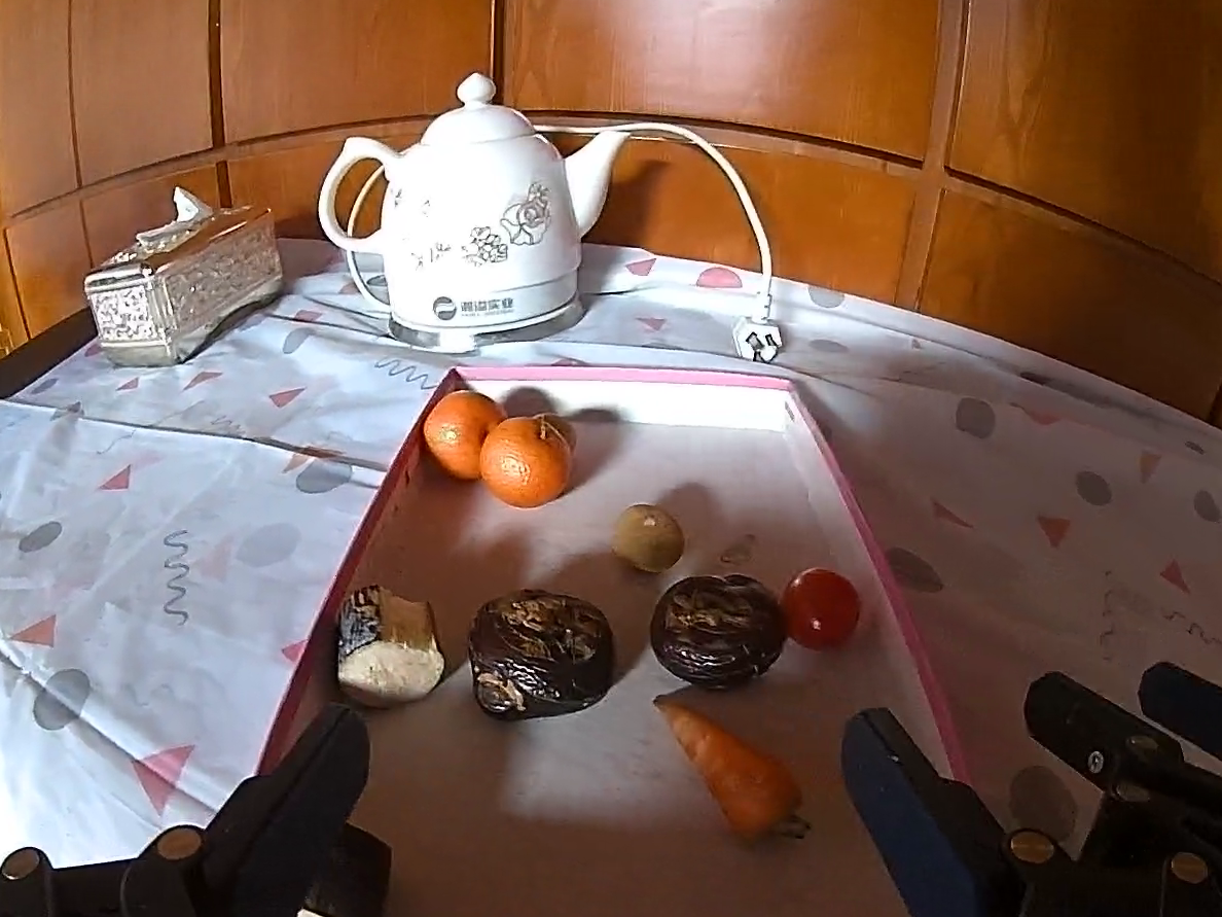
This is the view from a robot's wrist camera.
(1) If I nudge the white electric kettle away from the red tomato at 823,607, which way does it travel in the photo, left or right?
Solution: left
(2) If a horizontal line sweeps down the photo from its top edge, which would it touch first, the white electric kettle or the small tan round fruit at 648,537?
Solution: the white electric kettle
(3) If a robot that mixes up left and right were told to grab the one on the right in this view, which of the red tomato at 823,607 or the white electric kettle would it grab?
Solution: the white electric kettle
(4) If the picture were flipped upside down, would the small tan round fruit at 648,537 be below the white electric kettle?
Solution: no
